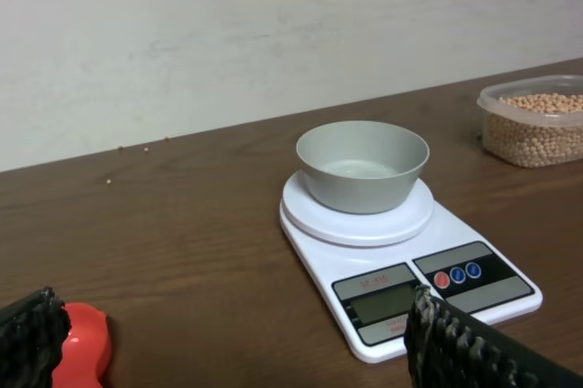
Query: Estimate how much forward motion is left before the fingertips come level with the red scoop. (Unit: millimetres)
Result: 93 mm
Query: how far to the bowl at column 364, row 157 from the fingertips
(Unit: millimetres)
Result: 335 mm
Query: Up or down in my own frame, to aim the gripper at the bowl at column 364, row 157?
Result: down
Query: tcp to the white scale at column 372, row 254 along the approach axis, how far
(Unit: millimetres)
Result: 180 mm
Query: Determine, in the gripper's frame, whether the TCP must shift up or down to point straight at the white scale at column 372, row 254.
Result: down
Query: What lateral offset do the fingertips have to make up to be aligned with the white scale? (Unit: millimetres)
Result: right: 112 mm
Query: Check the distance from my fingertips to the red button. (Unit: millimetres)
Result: 250 mm
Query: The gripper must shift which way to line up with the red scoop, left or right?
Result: left
